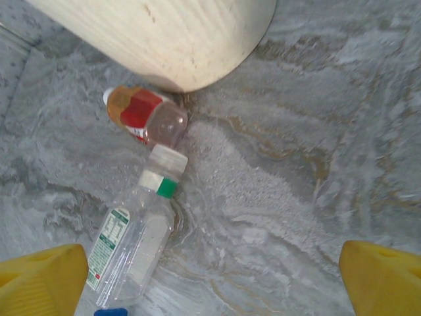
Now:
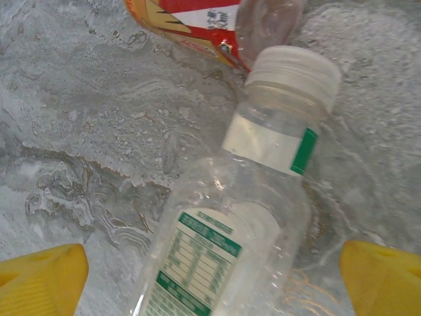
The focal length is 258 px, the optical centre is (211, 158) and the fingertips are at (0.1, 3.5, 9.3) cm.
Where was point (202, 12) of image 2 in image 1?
[132, 129]
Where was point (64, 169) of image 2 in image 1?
[70, 197]
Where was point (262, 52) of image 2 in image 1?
[155, 146]
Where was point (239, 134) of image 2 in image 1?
[144, 179]
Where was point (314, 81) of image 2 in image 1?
[171, 161]
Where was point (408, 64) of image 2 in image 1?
[222, 151]
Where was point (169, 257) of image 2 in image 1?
[105, 227]
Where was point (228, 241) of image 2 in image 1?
[125, 218]
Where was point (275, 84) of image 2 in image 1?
[157, 160]
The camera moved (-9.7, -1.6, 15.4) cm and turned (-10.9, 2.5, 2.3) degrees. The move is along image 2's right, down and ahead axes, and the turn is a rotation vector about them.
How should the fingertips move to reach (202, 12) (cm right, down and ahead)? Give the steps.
Same point in image 1: (132, 129)
Lens distortion: small
Corrected for the turn = (132, 129) rotated by (10.9, -2.5, -2.3) degrees = (114, 80)
Parallax in x = 114 - 202 = -88 px
Pixels from centre = 114 - 211 = -97 px
Depth = (focal length * move right - pixels from centre * move ahead) / parallax = (258 * (-9.7) - (-97) * 15.4) / (-88) = (-2502.6 - (-1493.8)) / (-88) = -1008.8 / (-88) = 11.5 cm
Right of the camera = (x - centre x) * depth / focal length = (202 - 211) * 11.5 / 258 = -0.4 cm
Down from the camera = (y - centre y) * depth / focal length = (12 - 158) * 11.5 / 258 = -6.5 cm
From the fingertips = (right, down, depth) - fingertips = (-0.4, -6.5, 11.5) - (0.1, 3.5, 9.3) = (-0.5, -10.0, 2.2) cm
Would the fingertips close on that exact spot? no
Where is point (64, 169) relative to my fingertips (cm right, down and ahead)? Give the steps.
Same point in image 1: (70, 197)
Lens distortion: small
Corrected for the turn = (70, 197) rotated by (10.9, -2.5, -2.3) degrees = (58, 154)
Parallax in y = 154 - 169 = -15 px
Pixels from centre = 154 - 158 = -4 px
Depth = (focal length * move down - pixels from centre * move ahead) / parallax = (258 * (-1.6) - (-4) * 15.4) / (-15) = (-412.8 - (-61.6)) / (-15) = -351.2 / (-15) = 23.4 cm
Right of the camera: about -13.5 cm
Down from the camera: about 1.0 cm
From the fingertips = (right, down, depth) - fingertips = (-13.5, 1.0, 23.4) - (0.1, 3.5, 9.3) = (-13.6, -2.5, 14.1) cm
Would the fingertips close on that exact spot? no
